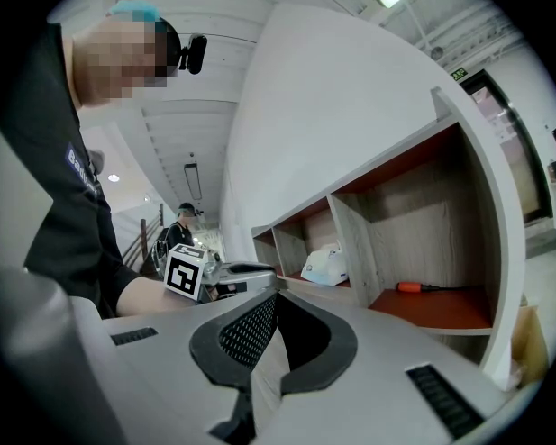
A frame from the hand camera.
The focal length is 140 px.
how about point 323,189, is it farther than 72 centimetres from the camera
(yes/no)
=> no
in the picture how much farther away point 204,203 is than point 250,168
Use centimetres.
=> 235.8 centimetres
distance camera point 267,155
Use centimetres.
=> 79.7 centimetres
In this picture, how far from the camera is point 317,106? Use centimetres.
=> 39.6 centimetres
Depth-wise, point 244,226 or point 383,242: which comes first?
=> point 383,242
Work out how far point 323,189 is from point 317,106. Use centimetres.
=> 31.3 centimetres
